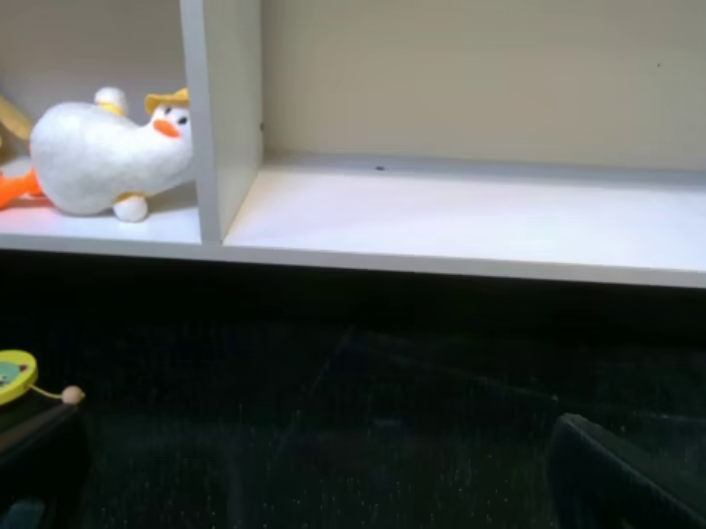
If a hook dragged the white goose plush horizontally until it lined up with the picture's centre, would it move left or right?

right

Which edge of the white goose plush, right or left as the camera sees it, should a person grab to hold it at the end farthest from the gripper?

left

